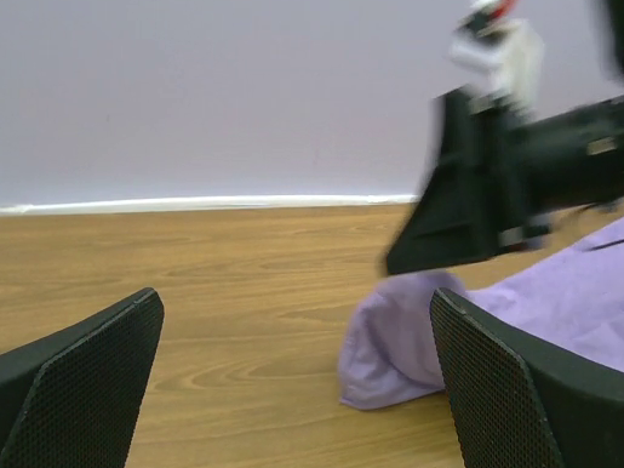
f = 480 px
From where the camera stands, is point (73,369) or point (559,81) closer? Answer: point (73,369)
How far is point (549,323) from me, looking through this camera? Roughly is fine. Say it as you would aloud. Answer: twenty-one inches
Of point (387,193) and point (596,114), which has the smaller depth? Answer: point (596,114)
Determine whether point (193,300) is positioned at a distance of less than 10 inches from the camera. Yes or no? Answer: no
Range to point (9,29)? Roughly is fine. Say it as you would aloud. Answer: twenty-two inches
